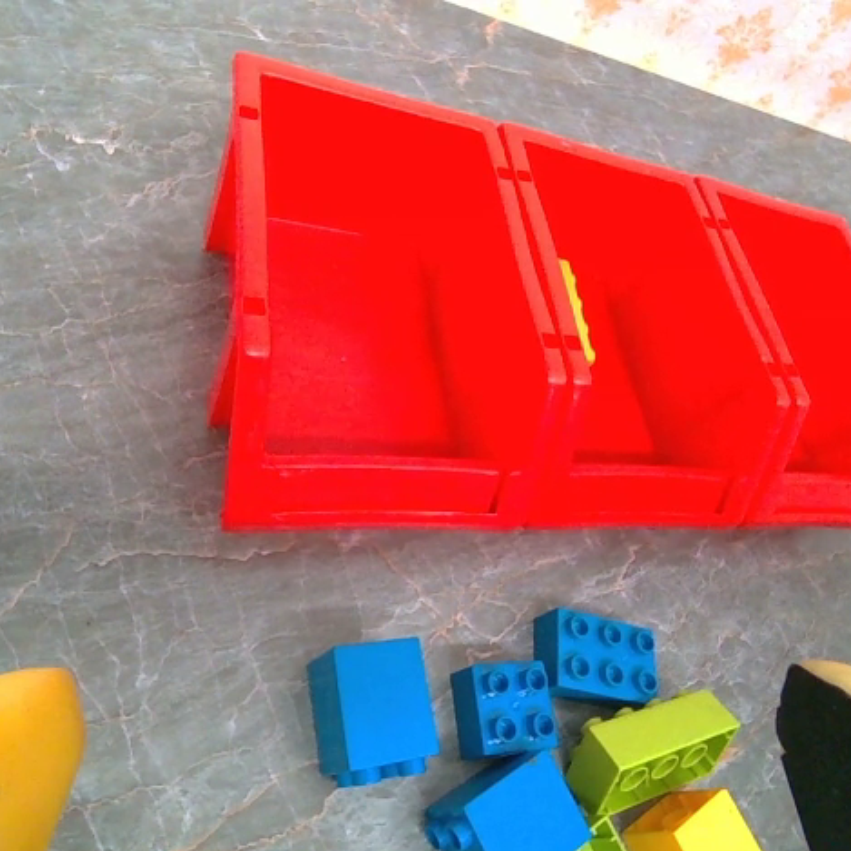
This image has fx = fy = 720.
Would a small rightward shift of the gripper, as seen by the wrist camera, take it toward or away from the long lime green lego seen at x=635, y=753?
Toward.
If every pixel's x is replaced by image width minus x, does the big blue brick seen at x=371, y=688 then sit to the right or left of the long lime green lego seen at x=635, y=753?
Right.
